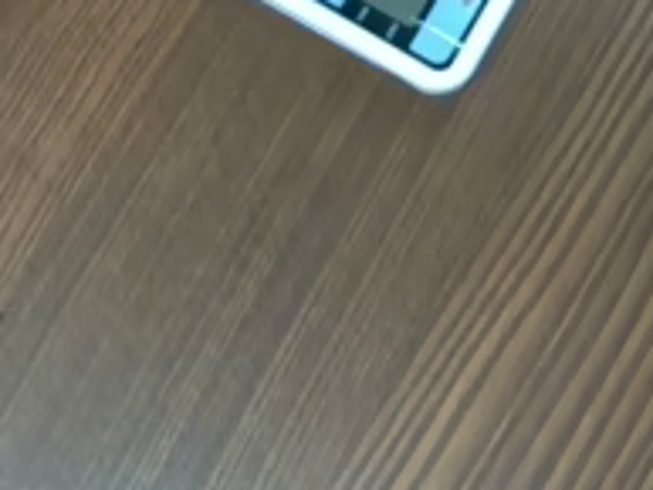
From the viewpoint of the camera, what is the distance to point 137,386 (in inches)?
13.95

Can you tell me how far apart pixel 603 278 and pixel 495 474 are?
7.0cm

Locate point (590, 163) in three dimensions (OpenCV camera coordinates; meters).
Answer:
(0.086, -0.026, 0.346)

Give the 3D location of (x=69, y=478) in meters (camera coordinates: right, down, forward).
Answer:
(-0.076, 0.070, 0.354)

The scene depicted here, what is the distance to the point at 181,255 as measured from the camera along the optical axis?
0.357 m

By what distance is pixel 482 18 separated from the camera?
33.7cm

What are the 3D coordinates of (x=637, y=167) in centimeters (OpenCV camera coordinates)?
(10.1, -2.5, 34.4)

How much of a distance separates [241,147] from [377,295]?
6.4 centimetres

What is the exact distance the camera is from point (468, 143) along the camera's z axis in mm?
351

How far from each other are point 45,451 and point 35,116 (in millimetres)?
105

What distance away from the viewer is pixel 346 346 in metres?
0.349

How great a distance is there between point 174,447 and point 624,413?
0.139 meters

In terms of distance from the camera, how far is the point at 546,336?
343 millimetres

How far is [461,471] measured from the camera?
1.121ft

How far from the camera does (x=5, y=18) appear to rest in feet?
1.216

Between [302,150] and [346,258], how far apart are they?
38 mm

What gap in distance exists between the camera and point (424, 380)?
345 millimetres
